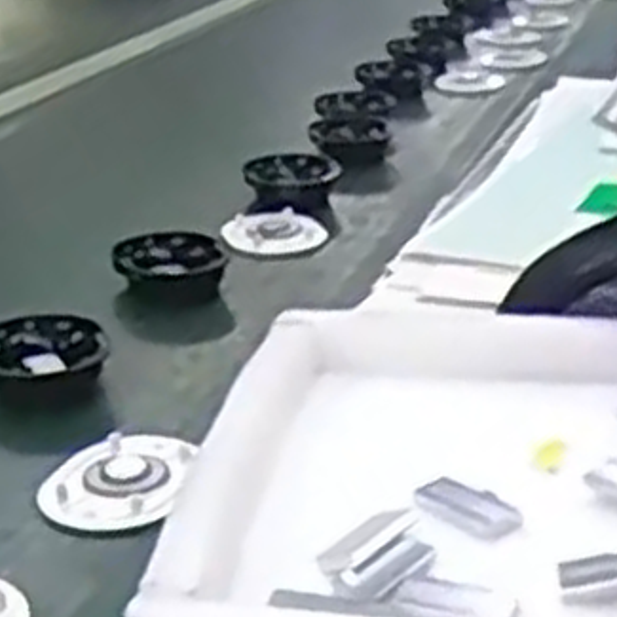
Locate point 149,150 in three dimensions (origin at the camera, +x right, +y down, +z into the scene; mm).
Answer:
(-185, -183, 1618)

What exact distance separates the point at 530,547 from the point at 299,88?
4.750 feet

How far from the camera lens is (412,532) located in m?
0.56

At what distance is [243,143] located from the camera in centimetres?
179.8

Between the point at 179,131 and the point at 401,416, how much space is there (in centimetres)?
106.3

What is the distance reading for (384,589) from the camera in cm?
51.9

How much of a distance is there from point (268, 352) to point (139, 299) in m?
0.21

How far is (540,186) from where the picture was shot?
3.389 feet

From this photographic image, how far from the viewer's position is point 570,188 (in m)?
1.04

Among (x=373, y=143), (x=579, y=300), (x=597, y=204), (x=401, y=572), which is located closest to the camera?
(x=401, y=572)

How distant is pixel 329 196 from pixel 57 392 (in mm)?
379

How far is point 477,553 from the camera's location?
55.7 cm

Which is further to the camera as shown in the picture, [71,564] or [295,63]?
[295,63]

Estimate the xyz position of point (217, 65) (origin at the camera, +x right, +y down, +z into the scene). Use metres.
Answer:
(-0.114, -0.305, 1.752)

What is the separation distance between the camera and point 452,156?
1.19 m

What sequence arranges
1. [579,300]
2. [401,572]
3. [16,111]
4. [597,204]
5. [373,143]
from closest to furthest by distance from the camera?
[401,572], [579,300], [597,204], [373,143], [16,111]

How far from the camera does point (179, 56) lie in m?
1.69

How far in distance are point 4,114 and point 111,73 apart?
0.679 feet

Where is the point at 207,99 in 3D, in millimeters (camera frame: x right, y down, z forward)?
(-125, -259, 1729)

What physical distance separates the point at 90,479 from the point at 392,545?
175 millimetres

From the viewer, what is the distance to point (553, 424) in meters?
0.64

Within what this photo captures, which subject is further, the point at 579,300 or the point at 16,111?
the point at 16,111

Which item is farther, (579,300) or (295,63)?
(295,63)
